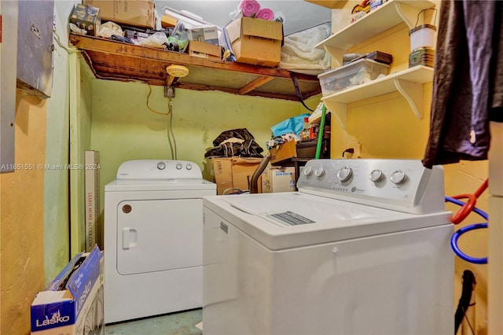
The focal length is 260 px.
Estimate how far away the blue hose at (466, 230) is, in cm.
84.3
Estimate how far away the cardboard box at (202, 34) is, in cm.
211.5
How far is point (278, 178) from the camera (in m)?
2.027
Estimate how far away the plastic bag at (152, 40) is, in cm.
191.0
